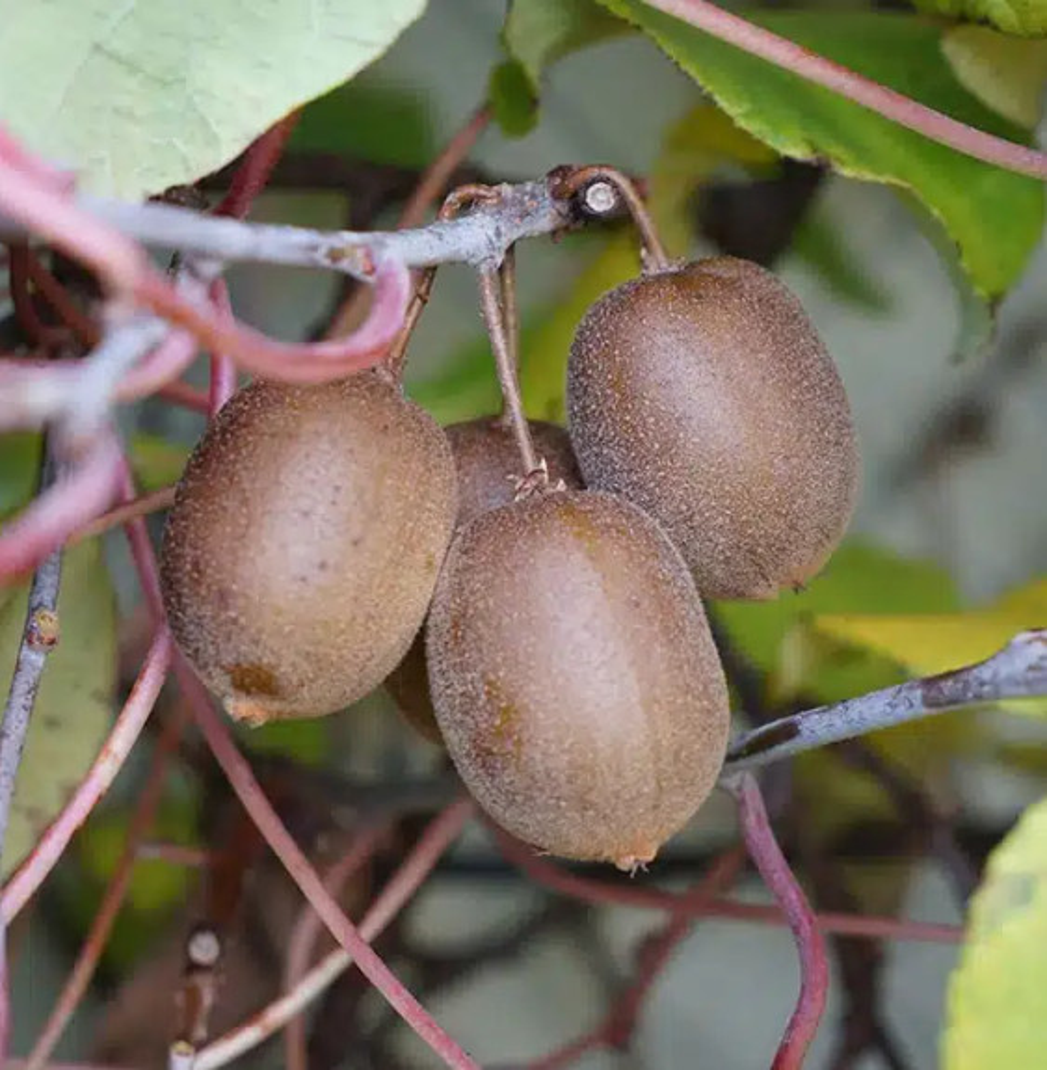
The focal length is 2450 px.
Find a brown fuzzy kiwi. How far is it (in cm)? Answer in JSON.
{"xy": [575, 674], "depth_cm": 36.9}
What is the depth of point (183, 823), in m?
0.649
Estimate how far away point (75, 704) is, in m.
0.463
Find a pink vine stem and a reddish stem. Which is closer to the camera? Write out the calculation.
Pink vine stem: pixel (716, 905), depth ≈ 52.3 cm
Reddish stem: pixel (279, 830), depth ≈ 42.2 cm
Comparison: 42.2 < 52.3
Closer to the camera: reddish stem
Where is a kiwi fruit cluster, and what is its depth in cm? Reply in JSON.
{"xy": [530, 553], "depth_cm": 37.8}
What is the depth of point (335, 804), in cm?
58.1
